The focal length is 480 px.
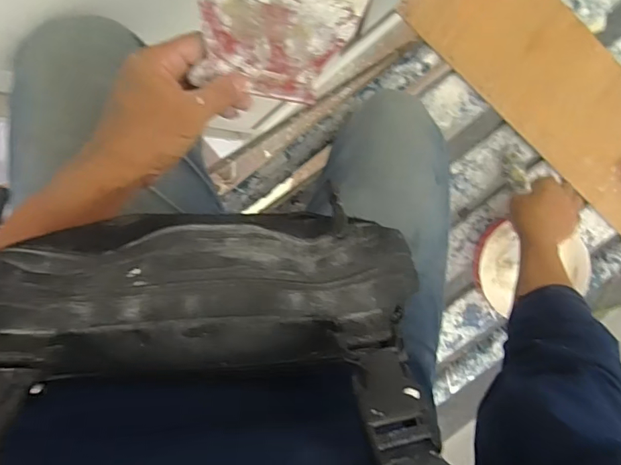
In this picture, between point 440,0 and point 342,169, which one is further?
point 440,0

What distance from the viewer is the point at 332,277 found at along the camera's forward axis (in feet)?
0.869

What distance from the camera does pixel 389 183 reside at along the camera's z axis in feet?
1.828

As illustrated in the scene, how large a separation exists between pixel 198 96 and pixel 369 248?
0.183 meters

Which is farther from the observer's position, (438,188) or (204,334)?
(438,188)

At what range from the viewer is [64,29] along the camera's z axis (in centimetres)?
43.4

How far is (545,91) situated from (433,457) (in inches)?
26.95

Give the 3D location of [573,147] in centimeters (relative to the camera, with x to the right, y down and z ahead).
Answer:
(42.5, -13.7, 73.4)

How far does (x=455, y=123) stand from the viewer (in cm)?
74.4

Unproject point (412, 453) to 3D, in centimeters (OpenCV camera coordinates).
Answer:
(4.4, 9.3, 20.4)

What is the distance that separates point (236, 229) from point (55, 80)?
26.1 centimetres

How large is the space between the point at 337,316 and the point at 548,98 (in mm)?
645

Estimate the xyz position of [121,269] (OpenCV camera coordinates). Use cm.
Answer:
(-10.1, 1.9, 27.2)

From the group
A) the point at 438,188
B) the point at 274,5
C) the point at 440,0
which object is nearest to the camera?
the point at 274,5

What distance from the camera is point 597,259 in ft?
2.572

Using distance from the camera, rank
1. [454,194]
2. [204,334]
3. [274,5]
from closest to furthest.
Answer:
1. [204,334]
2. [274,5]
3. [454,194]

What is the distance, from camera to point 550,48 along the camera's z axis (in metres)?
0.705

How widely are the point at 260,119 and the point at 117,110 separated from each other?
1645 millimetres

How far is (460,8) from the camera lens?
27.51 inches

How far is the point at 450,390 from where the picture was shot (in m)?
0.809

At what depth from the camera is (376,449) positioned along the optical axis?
0.663 ft

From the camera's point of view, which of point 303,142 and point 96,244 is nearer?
point 96,244

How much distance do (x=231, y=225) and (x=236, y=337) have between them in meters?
0.067
